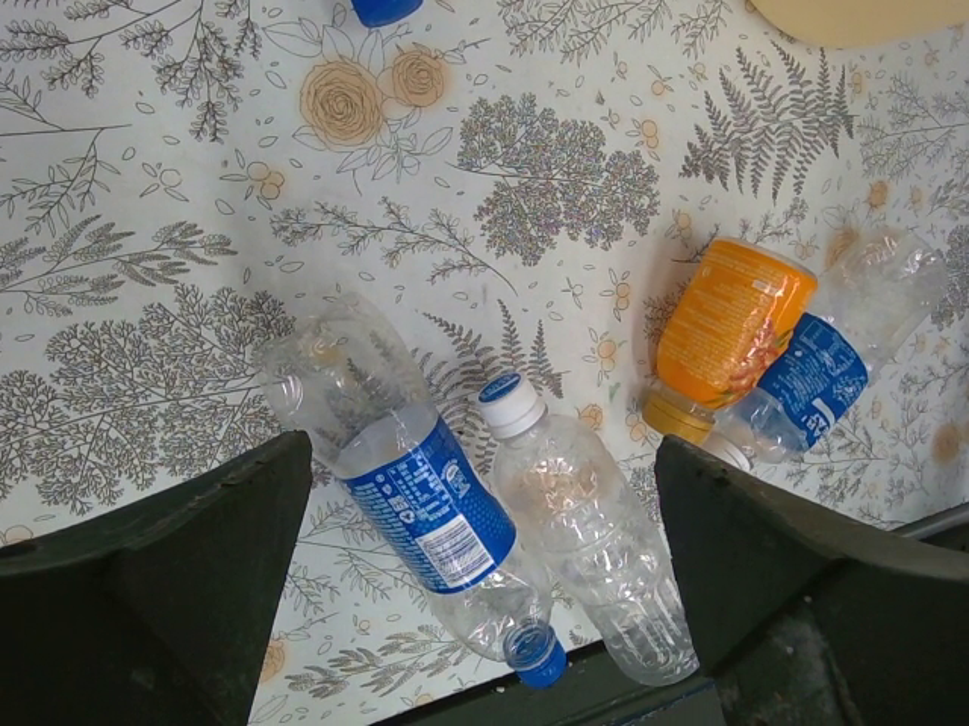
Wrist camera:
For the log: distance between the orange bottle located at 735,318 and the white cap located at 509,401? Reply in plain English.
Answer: I get 5.2 inches.
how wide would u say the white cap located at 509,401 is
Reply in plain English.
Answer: Approximately 1.1 inches.
